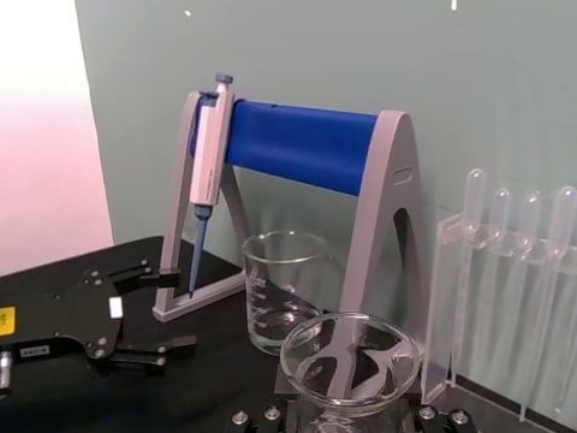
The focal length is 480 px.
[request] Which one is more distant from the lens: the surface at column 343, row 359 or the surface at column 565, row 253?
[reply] surface at column 565, row 253
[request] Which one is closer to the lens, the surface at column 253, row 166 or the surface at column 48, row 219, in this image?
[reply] surface at column 253, row 166
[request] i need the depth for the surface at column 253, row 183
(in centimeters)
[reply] 67.0
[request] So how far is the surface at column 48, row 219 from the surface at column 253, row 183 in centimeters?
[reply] 57.8
